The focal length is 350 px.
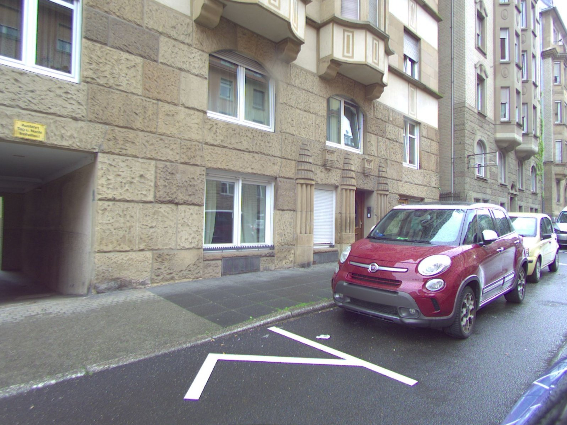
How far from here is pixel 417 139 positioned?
14.0 meters

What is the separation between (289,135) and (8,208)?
10665 mm

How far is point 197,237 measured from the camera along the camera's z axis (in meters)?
6.98

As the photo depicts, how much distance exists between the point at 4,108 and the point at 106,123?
139 cm

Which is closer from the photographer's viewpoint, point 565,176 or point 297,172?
point 297,172

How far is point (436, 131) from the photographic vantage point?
1473 centimetres

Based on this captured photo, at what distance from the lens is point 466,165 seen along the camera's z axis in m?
17.1

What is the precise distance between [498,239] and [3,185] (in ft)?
46.4

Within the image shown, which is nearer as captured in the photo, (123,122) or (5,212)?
(123,122)

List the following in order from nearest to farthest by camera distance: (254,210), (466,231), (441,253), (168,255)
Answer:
1. (441,253)
2. (466,231)
3. (168,255)
4. (254,210)

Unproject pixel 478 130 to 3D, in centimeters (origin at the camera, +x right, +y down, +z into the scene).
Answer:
(965, -391, 1802)

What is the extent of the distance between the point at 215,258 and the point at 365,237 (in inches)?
129

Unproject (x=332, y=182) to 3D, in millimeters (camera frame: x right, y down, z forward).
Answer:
(1347, -798, 9961)

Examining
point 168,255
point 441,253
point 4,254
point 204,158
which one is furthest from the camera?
point 4,254

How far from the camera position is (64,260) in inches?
284

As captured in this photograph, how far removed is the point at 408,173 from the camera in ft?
42.9

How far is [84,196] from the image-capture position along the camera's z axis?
247 inches

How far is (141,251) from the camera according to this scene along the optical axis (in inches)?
244

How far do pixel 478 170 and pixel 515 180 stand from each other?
19.6 ft

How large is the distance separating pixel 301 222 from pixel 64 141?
547cm

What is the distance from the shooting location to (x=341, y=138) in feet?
34.4

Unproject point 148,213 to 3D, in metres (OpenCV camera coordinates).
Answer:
(-2.46, 0.01, 6.27)
